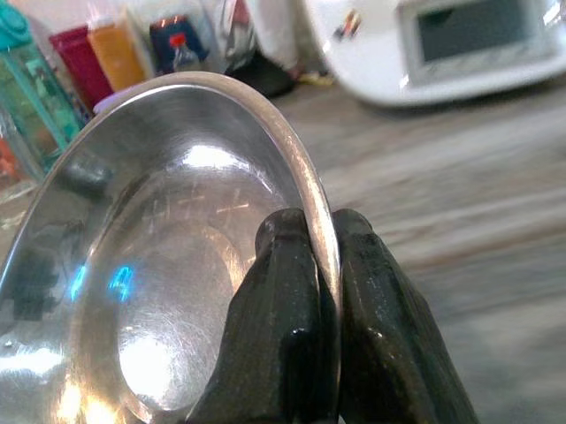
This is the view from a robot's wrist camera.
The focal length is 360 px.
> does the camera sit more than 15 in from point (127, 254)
no
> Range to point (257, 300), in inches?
about 2.5 in
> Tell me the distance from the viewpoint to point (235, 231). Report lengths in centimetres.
about 13.1 cm
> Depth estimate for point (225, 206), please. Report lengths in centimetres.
about 13.8 cm
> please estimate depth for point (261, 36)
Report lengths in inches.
about 20.1 in
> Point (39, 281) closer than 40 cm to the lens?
yes
